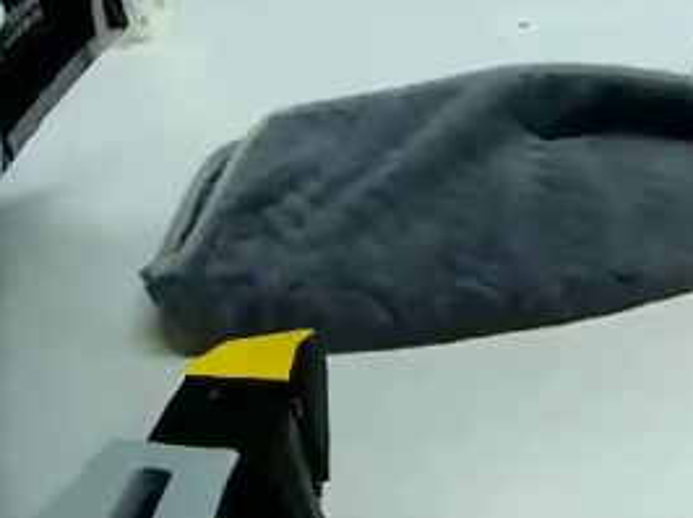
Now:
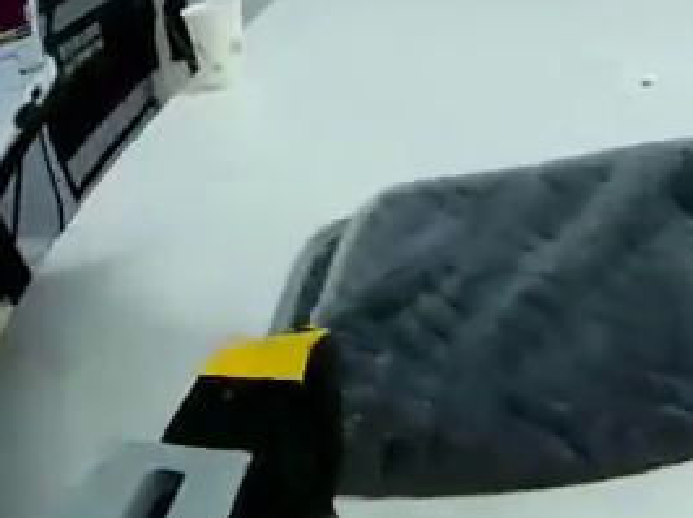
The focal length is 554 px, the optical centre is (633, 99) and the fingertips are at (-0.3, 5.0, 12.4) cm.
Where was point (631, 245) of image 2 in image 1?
[470, 154]
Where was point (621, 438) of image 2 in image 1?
[430, 307]
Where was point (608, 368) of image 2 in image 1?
[429, 252]
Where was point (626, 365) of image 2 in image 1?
[445, 251]
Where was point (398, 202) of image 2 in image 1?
[281, 122]
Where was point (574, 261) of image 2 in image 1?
[412, 163]
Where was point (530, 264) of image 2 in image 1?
[378, 167]
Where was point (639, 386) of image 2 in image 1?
[452, 266]
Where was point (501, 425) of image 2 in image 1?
[333, 293]
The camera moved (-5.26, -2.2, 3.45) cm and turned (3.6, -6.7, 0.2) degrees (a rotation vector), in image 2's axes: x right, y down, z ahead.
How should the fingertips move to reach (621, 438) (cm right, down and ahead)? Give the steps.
Same point in image 1: (430, 307)
Lens distortion: too large to triangulate
Depth ≈ 16.4 cm
Right of the camera ≈ -0.4 cm
Down from the camera ≈ 11.6 cm
From the fingertips = (right, down, depth) − fingertips = (-0.4, 11.6, 16.4) − (-0.3, 5.0, 12.4) = (-0.1, 6.6, 4.0) cm
Would the fingertips close on that exact spot? no
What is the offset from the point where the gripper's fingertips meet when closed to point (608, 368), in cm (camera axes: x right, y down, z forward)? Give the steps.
Same point in image 1: (429, 252)
Lens distortion: too large to triangulate
Depth ≈ 19.3 cm
Right of the camera ≈ -1.0 cm
Down from the camera ≈ 10.3 cm
From the fingertips = (right, down, depth) − fingertips = (-1.0, 10.3, 19.3) − (-0.3, 5.0, 12.4) = (-0.7, 5.3, 6.9) cm
Would the fingertips close on that exact spot? no
